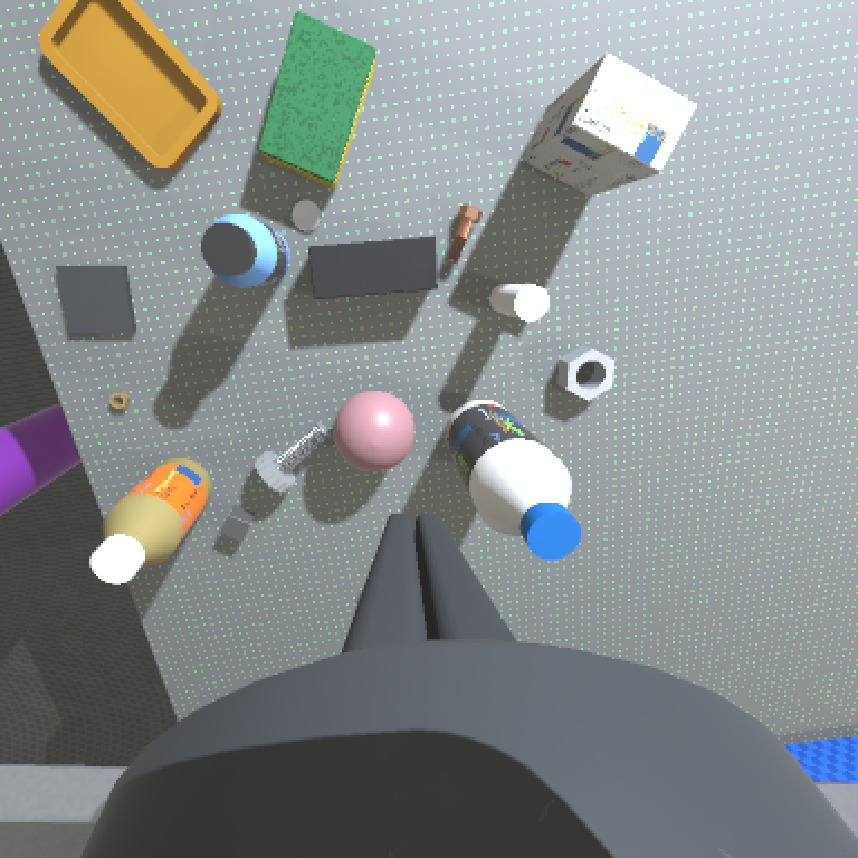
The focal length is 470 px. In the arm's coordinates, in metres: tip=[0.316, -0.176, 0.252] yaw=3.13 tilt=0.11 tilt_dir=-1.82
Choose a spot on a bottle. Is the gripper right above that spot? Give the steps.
Bottle: at (512, 479)
Spot straight below the gripper: (376, 346)
Error right in the image ≈ 0.082 m
Error up in the image ≈ -0.058 m
Image right, in the arm's axes = (cos(yaw), sin(yaw)) = (cos(3.13), sin(3.13)) = (-1.000, 0.012)
Image up, in the arm's axes = (-sin(yaw), cos(yaw)) = (-0.012, -1.000)
Move = error right × image right + error up × image up = 0.082 × (-1.000, 0.012) + (-0.058) × (-0.012, -1.000) = (-0.081, 0.059) m
Goal = tip + move = (0.316, -0.176) + (-0.081, 0.059) = (0.235, -0.117) m
Length of the move = √((-0.081)² + 0.059²) = 0.100 m
Lined up (within 0.02 m)? 0.100 ≥ 0.02, so no
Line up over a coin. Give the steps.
Coin: at (307, 215)
Spot straight below the gripper: (376, 346)
Error right in the image ≈ -0.057 m
Error up in the image ≈ 0.099 m
Image right, in the arm's axes = (cos(yaw), sin(yaw)) = (cos(3.13), sin(3.13)) = (-1.000, 0.012)
Image up, in the arm's axes = (-sin(yaw), cos(yaw)) = (-0.012, -1.000)
Move = error right × image right + error up × image up = -0.057 × (-1.000, 0.012) + 0.099 × (-0.012, -1.000) = (0.056, -0.100) m
Goal = tip + move = (0.316, -0.176) + (0.056, -0.100) = (0.372, -0.276) m
Length of the move = √(0.056² + (-0.100)²) = 0.115 m
Lined up before the move (within 0.02 m)? 0.115 ≥ 0.02, so no
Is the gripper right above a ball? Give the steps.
Ball: at (374, 432)
Spot straight below the gripper: (376, 346)
Error right in the image ≈ -0.001 m
Error up in the image ≈ -0.055 m
Image right, in the arm's axes = (cos(yaw), sin(yaw)) = (cos(3.13), sin(3.13)) = (-1.000, 0.012)
Image up, in the arm's axes = (-sin(yaw), cos(yaw)) = (-0.012, -1.000)
Move = error right × image right + error up × image up = -0.001 × (-1.000, 0.012) + (-0.055) × (-0.012, -1.000) = (0.002, 0.055) m
Goal = tip + move = (0.316, -0.176) + (0.002, 0.055) = (0.318, -0.121) m
Length of the move = √(0.002² + 0.055²) = 0.055 m
Lined up (within 0.02 m)? 0.055 ≥ 0.02, so no
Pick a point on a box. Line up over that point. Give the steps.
Box: at (374, 267)
Spot straight below the gripper: (376, 346)
Error right in the image ≈ -0.005 m
Error up in the image ≈ 0.063 m
Image right, in the arm's axes = (cos(yaw), sin(yaw)) = (cos(3.13), sin(3.13)) = (-1.000, 0.012)
Image up, in the arm's axes = (-sin(yaw), cos(yaw)) = (-0.012, -1.000)
Move = error right × image right + error up × image up = -0.005 × (-1.000, 0.012) + 0.063 × (-0.012, -1.000) = (0.004, -0.063) m
Goal = tip + move = (0.316, -0.176) + (0.004, -0.063) = (0.320, -0.239) m
Length of the move = √(0.004² + (-0.063)²) = 0.063 m
Lined up before the move (within 0.02 m)? 0.063 ≥ 0.02, so no
